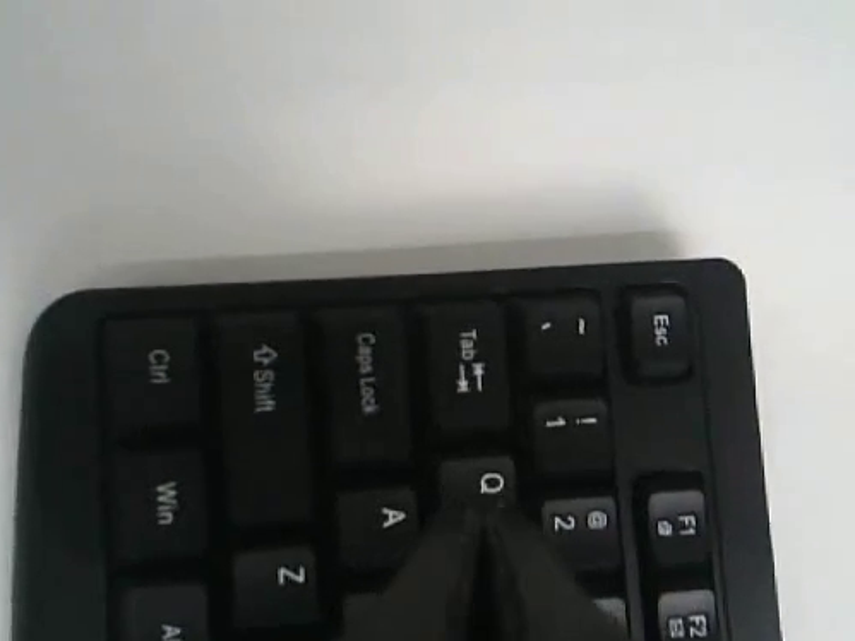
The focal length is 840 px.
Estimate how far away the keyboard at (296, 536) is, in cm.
15.7
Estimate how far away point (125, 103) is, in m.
0.173
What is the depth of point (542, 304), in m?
0.162
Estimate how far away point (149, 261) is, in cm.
17.2
